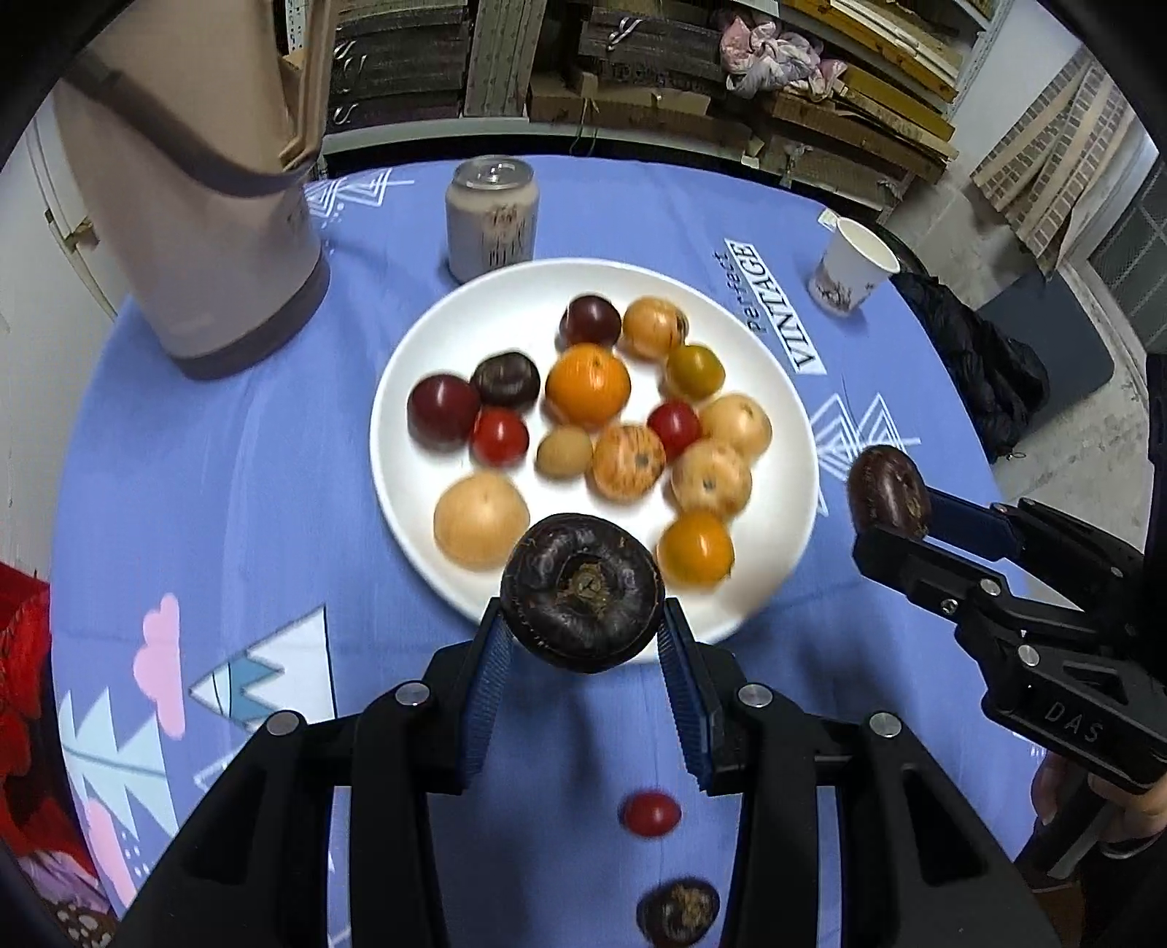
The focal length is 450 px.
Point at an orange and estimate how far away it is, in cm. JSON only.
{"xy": [588, 385], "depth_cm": 23.0}
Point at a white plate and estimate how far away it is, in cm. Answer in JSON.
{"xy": [409, 504], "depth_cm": 20.7}
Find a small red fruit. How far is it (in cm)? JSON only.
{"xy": [651, 814], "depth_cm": 17.3}
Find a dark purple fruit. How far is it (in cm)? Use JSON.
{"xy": [582, 593], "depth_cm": 10.8}
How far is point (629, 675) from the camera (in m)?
0.217
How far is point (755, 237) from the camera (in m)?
0.395
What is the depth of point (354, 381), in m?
0.256
